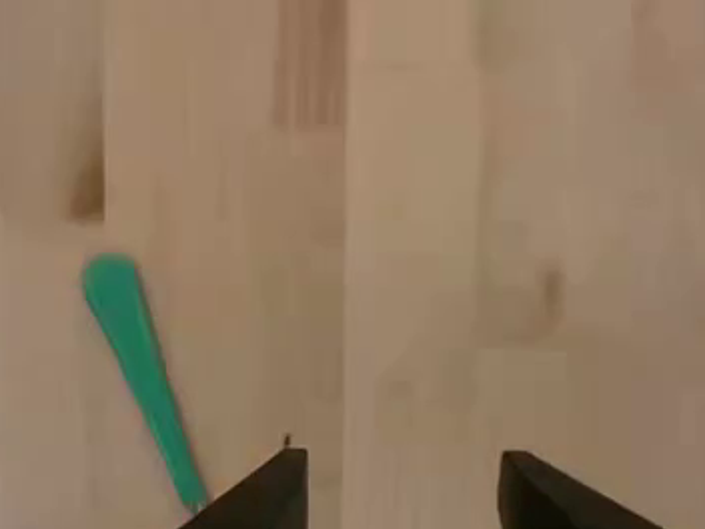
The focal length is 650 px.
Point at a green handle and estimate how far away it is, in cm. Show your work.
Location: (113, 283)
Opposite edges: (102, 254), (176, 492)
Size in pixels = sqrt((176 - 102)^2 + (492 - 254)^2) = 249 px
Actual size: about 9.5 cm
Depth = focal length * actual size / size in pixels = 650 * 9.5 / 249 = 24.8 cm
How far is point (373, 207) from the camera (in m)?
0.229
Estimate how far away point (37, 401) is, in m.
0.261
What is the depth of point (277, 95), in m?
0.232
